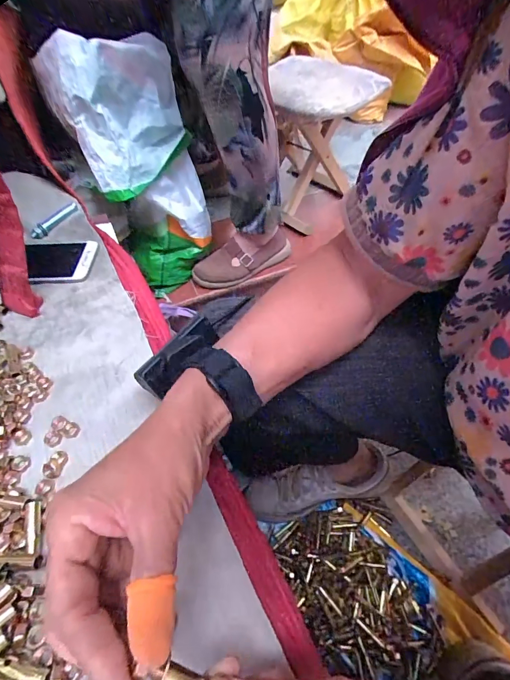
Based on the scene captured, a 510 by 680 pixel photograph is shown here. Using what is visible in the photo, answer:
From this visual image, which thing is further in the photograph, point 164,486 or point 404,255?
point 404,255

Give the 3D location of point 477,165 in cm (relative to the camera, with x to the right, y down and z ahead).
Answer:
(12.1, -9.4, 19.8)

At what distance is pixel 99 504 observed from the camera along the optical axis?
184 mm

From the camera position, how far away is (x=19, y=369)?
35.2cm

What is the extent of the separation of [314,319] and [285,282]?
0.04 meters

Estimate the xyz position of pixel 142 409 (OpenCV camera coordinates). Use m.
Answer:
(-0.096, 0.059, 0.312)

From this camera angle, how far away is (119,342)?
0.37 m

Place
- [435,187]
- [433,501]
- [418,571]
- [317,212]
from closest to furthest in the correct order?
[435,187]
[418,571]
[433,501]
[317,212]

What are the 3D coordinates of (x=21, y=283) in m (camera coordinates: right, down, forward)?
(-0.248, -0.060, 0.390)

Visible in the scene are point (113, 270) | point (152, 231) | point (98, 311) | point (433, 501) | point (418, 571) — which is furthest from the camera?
point (152, 231)

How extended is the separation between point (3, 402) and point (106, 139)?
0.47 m

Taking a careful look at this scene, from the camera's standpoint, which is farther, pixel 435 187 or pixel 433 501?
pixel 433 501

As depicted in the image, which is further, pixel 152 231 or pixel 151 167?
pixel 152 231

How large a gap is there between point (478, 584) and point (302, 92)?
0.94 m

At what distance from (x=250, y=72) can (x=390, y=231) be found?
469mm

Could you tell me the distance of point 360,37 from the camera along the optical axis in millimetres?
1251

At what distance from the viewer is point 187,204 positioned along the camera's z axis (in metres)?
0.76

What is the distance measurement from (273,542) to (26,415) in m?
0.48

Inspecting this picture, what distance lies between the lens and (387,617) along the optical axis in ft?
1.78

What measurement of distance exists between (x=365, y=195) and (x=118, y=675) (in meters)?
0.30

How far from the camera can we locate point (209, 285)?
84.5 centimetres

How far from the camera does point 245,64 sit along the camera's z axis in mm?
551

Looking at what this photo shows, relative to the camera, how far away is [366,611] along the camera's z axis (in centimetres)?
54.7
